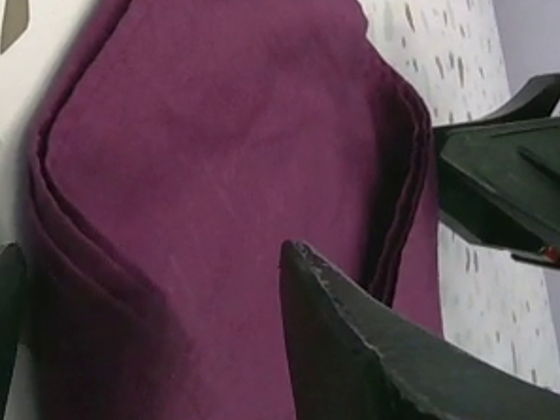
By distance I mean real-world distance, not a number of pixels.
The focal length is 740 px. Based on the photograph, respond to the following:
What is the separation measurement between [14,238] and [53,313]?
0.058ft

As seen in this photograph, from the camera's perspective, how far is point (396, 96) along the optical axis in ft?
1.136

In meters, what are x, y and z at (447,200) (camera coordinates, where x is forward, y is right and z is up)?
(0.371, 0.081, 0.005)

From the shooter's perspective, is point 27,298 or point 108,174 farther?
point 108,174

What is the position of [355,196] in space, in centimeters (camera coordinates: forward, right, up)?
(30.7, 3.0, 0.6)

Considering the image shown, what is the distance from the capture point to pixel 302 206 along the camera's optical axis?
10.30 inches

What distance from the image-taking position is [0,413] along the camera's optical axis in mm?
129

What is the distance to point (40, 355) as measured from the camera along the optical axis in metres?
0.148

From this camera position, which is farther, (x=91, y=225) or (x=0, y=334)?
(x=91, y=225)

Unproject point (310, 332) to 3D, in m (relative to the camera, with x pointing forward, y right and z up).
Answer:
(0.122, 0.004, -0.019)

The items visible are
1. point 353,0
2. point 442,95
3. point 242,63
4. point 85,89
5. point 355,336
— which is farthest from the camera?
point 442,95

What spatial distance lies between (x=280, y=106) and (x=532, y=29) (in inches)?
23.61

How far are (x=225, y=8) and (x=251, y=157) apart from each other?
4.8 centimetres

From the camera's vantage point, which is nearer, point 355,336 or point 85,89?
point 355,336

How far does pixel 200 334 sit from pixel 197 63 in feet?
0.254

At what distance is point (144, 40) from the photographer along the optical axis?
19.0 cm

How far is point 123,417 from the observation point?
14.9 cm

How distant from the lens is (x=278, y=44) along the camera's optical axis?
259 millimetres

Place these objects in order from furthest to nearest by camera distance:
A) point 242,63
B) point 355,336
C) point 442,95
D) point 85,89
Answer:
point 442,95, point 242,63, point 85,89, point 355,336

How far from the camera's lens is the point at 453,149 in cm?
31.3

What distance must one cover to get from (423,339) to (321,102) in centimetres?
19.5

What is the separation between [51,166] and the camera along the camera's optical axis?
15.5cm
